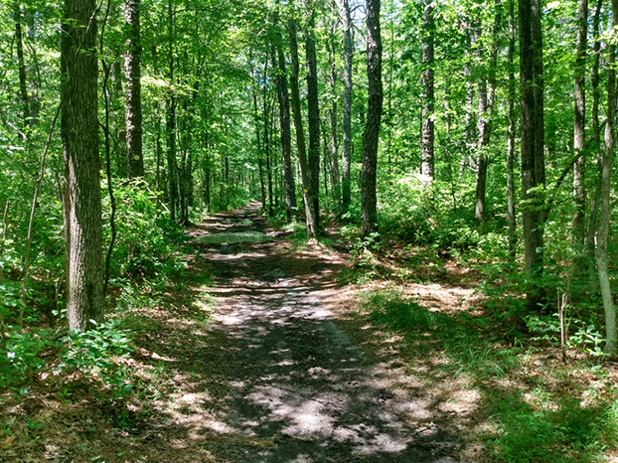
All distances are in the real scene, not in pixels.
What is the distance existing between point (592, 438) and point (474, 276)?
21.3 feet

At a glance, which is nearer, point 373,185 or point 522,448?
point 522,448

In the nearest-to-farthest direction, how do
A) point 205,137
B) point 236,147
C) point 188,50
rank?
point 188,50 < point 205,137 < point 236,147

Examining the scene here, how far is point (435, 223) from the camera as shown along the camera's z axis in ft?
40.6

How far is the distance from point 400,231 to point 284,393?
27.9ft

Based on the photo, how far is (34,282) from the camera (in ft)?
20.4

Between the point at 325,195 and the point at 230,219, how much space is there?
10.3 m

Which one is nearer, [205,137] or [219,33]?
[219,33]

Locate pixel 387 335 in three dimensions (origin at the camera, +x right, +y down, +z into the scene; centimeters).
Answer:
(138, 182, 680)

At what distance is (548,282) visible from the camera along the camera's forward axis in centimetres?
536

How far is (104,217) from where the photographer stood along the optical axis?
705 cm

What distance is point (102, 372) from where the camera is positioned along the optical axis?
4.48m

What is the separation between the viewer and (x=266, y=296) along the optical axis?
9776mm

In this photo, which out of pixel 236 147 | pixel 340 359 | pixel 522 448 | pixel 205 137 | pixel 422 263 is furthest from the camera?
pixel 236 147

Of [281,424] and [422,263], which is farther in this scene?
[422,263]

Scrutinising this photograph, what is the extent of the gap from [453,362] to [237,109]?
28.8 m

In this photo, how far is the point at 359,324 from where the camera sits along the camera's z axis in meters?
7.46

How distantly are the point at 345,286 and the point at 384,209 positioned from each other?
4.72 metres

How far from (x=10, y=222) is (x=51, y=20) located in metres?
3.09

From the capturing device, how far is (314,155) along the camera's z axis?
19789mm

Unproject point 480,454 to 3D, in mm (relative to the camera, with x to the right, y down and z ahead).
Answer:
(1670, 2180, 3790)

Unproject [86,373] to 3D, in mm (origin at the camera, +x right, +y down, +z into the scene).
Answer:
(-2434, 1552, 4145)

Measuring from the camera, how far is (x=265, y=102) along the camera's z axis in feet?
90.4
